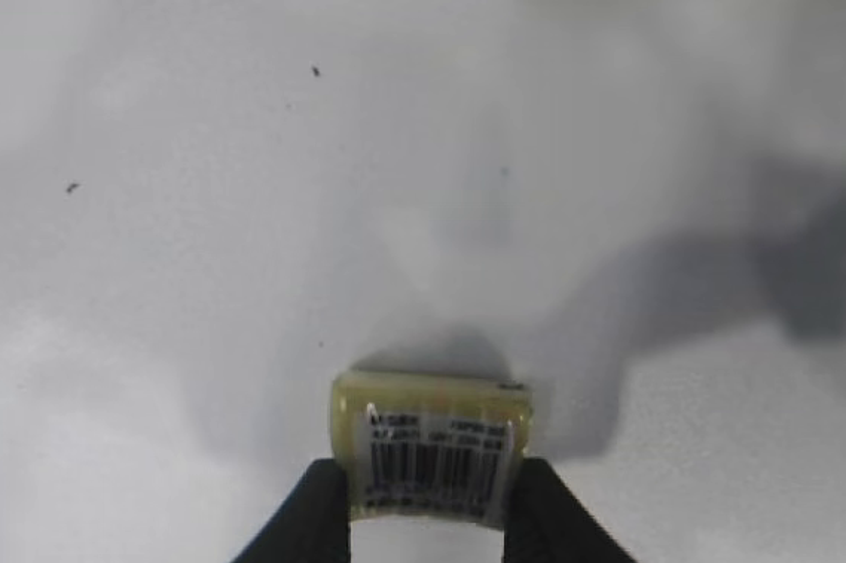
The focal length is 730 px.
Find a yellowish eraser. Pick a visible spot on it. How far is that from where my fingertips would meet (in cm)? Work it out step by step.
Where the fingertips would meet: at (424, 481), depth: about 12.1 cm
Yellowish eraser: at (423, 444), depth: about 11.2 cm
Ahead = object depth - fingertip depth = 11.2 - 12.1 = -0.9 cm
Right of the fingertips: about 0.0 cm
Down from the fingertips: about -0.7 cm
Total distance = sqrt(ahead^2 + right^2 + down^2) = sqrt((-0.9)^2 + 0.0^2 + (-0.7)^2) = 1.1 cm
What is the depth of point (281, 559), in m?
0.086
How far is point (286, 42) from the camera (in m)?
0.110
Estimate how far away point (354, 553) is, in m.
0.134
